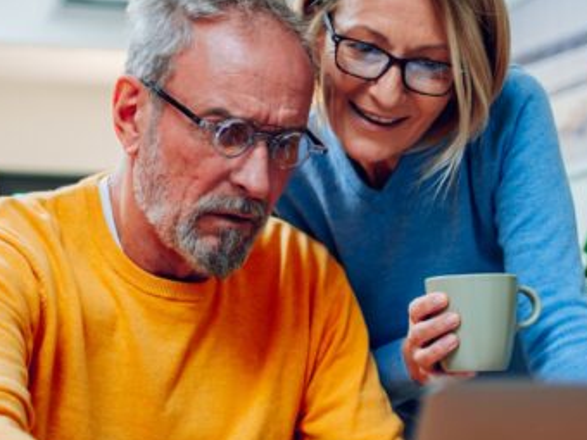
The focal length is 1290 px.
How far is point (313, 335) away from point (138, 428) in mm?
231

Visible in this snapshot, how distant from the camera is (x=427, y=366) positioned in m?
1.19

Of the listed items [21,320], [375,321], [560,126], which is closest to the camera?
[21,320]

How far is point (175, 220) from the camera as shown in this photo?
120 cm

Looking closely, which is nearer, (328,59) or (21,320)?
(21,320)

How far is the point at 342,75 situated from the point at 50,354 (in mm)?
432

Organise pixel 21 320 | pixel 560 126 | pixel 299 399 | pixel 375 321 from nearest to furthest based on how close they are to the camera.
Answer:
1. pixel 21 320
2. pixel 299 399
3. pixel 375 321
4. pixel 560 126

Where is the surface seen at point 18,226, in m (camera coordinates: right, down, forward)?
(-0.26, 0.01, 1.21)

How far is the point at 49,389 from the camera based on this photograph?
1.17 m

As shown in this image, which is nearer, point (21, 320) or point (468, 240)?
point (21, 320)

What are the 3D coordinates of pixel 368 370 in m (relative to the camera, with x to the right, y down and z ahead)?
(0.08, 0.16, 1.35)

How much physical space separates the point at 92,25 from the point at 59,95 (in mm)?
1433

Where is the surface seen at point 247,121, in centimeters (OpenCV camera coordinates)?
(-4, -9, 115)

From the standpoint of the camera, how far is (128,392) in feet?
3.94

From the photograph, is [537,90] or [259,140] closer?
[259,140]

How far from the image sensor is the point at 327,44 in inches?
54.1

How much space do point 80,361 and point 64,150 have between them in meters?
6.92

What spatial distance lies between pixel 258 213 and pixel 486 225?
0.42m

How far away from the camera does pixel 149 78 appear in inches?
47.1

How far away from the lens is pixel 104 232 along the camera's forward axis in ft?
4.15

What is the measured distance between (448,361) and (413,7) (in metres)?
0.38

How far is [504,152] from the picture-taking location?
146 cm

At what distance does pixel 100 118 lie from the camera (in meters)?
8.04
